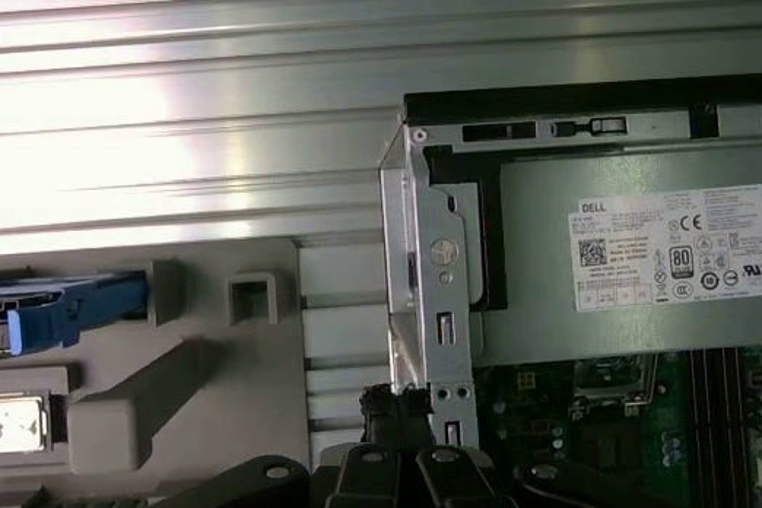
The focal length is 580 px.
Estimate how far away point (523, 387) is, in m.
0.347
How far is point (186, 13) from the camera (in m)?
0.375
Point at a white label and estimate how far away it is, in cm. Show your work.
Location: (689, 244)
Endpoints: (666, 193), (675, 302)
Apparent span = sqrt((675 - 666)**2 + (302 - 193)**2) = 109 px
Actual span ~ 4.2 cm
Depth = focal length * actual span / apparent span = 580 * 4.2 / 109 = 22.3 cm
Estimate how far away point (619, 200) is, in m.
0.217
